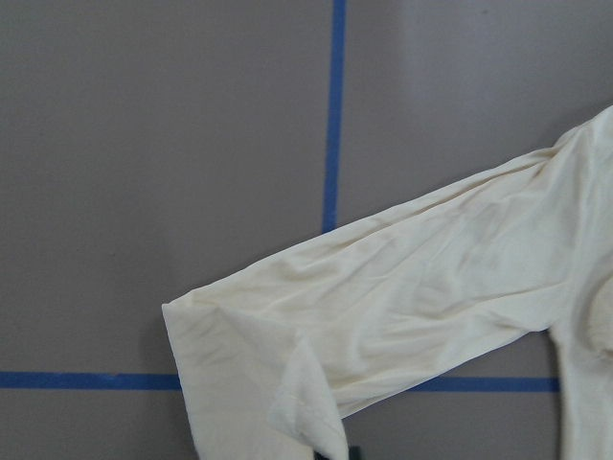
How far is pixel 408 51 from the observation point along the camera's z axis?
0.345 m

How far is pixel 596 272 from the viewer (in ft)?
1.117

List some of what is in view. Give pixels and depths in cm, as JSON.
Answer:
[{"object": "doubled sleeve", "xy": [402, 298], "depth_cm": 31.4}]

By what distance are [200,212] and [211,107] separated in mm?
75

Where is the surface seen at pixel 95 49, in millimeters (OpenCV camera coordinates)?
(-147, -127, 308)

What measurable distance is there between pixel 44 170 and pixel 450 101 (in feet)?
0.966

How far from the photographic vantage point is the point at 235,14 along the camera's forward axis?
327 mm

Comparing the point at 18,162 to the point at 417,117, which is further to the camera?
the point at 417,117

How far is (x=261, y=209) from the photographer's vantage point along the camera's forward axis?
12.19 inches

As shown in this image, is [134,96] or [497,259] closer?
[134,96]

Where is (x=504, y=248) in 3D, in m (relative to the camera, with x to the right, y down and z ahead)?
(0.147, 0.012, 0.331)

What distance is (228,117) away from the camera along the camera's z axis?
0.315 meters

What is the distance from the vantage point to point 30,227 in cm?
28.5

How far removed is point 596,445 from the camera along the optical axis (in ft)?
1.051

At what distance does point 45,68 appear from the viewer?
0.301 meters

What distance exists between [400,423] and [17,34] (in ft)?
1.222

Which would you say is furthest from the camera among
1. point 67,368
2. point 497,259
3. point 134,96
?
point 497,259

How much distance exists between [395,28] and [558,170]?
0.170m
